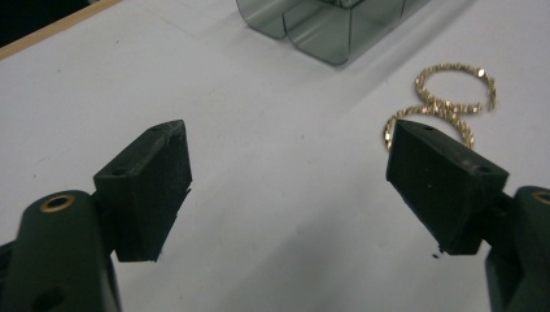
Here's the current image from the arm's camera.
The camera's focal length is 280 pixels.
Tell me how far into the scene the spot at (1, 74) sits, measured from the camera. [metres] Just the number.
0.273

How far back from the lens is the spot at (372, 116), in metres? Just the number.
0.168

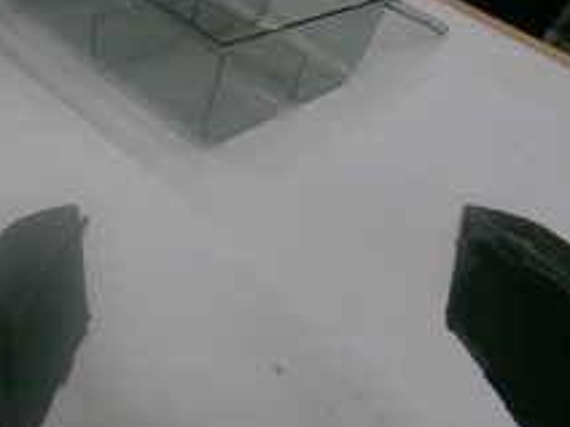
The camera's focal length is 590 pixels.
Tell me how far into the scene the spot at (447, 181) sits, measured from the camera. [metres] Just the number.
0.258

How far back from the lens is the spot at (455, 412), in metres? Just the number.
0.167

